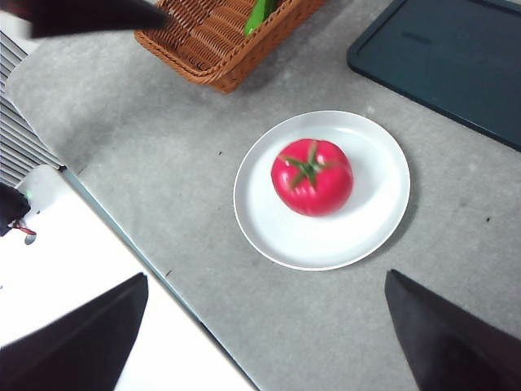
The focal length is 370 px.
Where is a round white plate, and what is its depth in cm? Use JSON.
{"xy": [334, 240], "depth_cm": 37.1}
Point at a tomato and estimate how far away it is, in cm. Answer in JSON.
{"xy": [312, 174], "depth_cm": 34.8}
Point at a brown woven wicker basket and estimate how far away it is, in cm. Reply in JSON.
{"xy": [201, 42], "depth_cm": 55.2}
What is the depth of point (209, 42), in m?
0.547
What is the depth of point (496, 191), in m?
0.348
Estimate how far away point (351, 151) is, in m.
0.407
